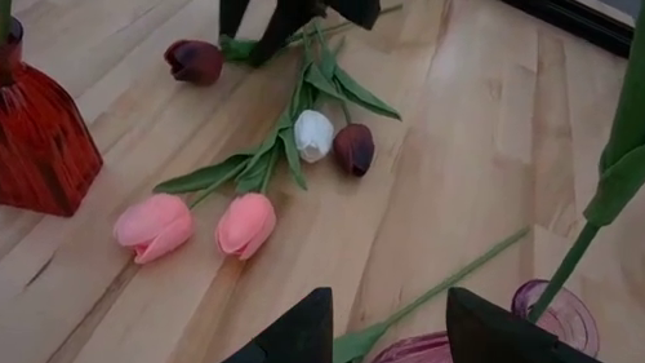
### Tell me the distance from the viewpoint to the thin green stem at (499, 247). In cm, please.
36.3

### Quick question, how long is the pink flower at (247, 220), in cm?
4.7

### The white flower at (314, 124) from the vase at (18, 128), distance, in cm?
19.3

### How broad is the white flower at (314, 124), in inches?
1.2

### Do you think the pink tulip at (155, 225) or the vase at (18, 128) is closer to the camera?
vase

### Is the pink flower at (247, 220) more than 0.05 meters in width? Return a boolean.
False

